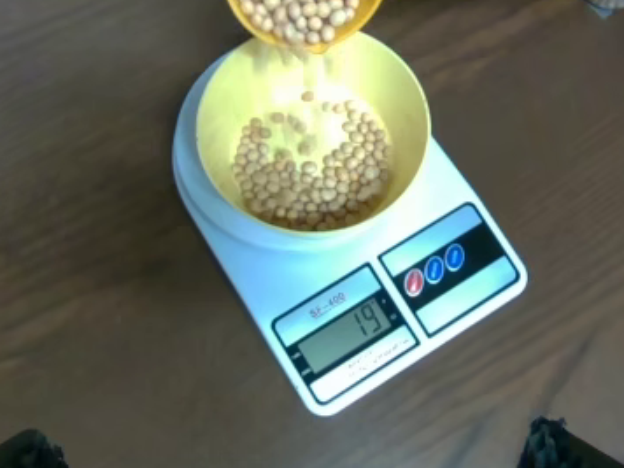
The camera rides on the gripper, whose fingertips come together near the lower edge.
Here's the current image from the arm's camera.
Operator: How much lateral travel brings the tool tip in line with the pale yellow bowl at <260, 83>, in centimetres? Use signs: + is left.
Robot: 1.8
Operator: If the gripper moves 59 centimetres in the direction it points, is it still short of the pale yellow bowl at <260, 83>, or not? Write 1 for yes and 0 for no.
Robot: 0
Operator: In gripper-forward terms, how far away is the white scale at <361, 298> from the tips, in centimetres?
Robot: 21.4
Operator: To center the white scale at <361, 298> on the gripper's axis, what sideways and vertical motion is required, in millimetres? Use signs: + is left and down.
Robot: [-40, 90]
